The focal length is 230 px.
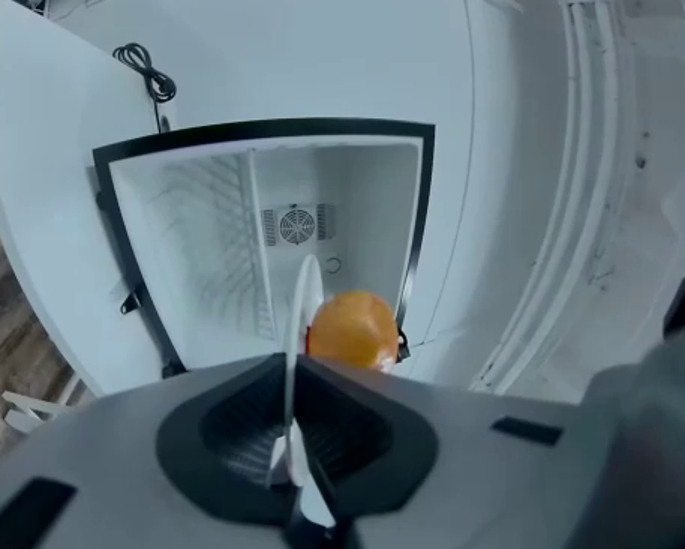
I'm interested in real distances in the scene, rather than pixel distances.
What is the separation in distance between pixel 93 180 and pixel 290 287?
476mm

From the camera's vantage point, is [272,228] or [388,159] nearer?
[388,159]

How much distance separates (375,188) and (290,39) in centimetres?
68.0

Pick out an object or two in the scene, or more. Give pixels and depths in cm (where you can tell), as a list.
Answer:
- food (349,329): 15.2 cm
- plate (300,305)

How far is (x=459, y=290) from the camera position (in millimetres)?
1698

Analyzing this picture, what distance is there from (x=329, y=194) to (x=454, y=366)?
2683mm

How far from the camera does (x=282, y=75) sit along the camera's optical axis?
0.581 m

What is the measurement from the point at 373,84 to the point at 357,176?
59.2 centimetres

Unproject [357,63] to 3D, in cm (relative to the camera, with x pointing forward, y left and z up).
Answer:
(64.9, -9.7, 78.3)

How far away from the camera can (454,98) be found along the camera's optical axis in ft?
2.947

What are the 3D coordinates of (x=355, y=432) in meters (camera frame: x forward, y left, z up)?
(0.076, -0.007, -0.057)

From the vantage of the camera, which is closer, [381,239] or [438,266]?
[381,239]

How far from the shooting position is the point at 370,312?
158 millimetres

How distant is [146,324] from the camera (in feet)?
0.954

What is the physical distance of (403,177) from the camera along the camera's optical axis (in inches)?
13.36

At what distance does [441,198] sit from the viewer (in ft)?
3.887

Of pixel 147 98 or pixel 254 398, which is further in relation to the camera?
pixel 147 98

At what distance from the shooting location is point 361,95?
72.3 cm
